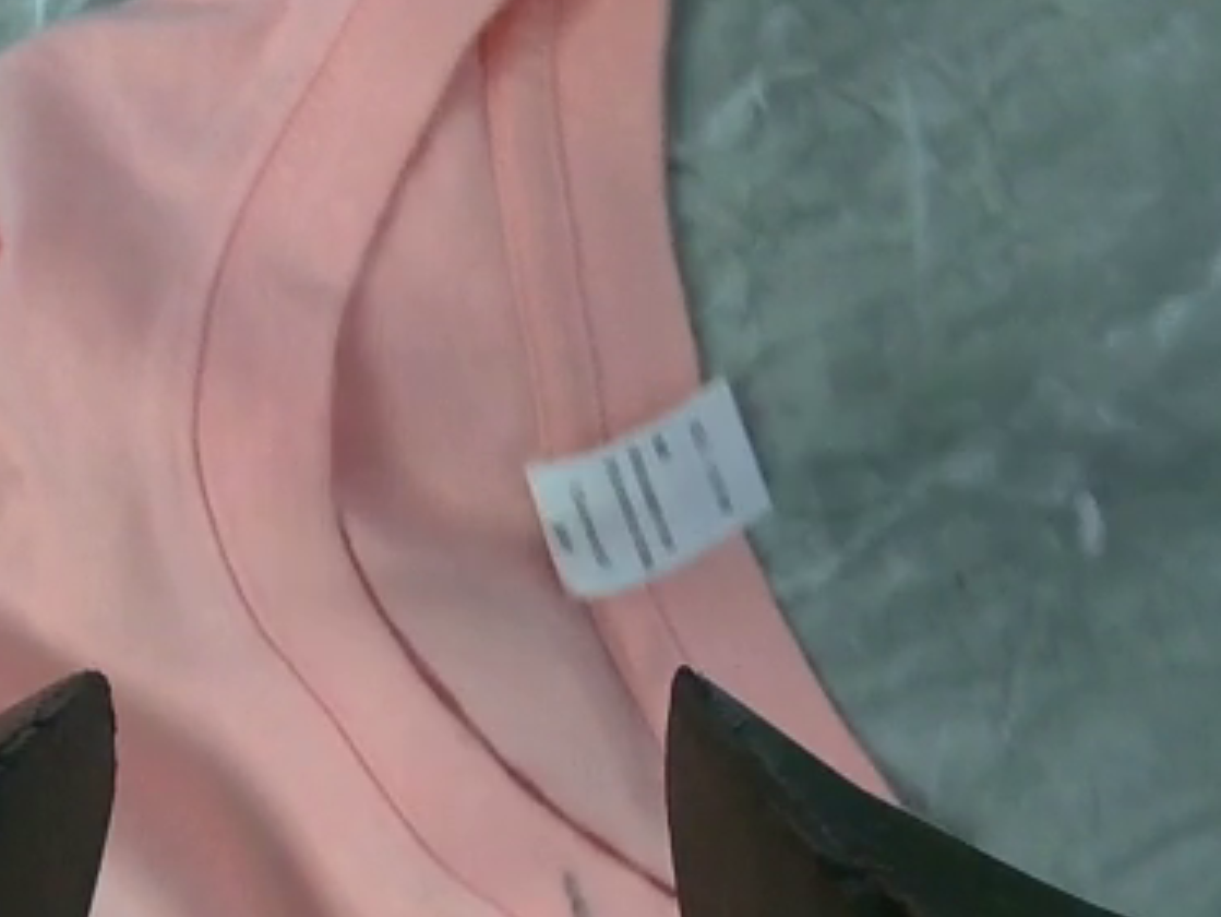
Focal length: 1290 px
**Question:** Give me the longest visible dimension of the white label at [633, 509].
**Answer:** 1.4 inches

**Question:** Estimate the white label at [633, 509]'s real width, not how big it looks in the image.
**Answer:** 0.9 inches

**Question:** How much distance separates the camera from the white label at [633, 509]?
**Answer:** 8.3 inches

